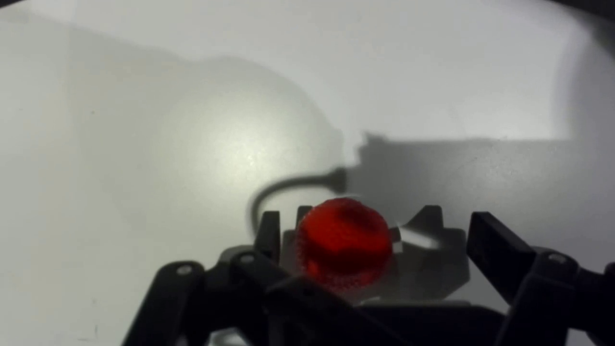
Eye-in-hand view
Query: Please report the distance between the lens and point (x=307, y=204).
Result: 193 millimetres
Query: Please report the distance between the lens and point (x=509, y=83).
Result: 182 millimetres
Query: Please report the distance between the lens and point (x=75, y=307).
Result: 207 millimetres
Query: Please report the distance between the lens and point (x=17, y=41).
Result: 207 millimetres
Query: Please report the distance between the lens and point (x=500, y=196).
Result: 184 millimetres
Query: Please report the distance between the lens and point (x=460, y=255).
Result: 187 millimetres
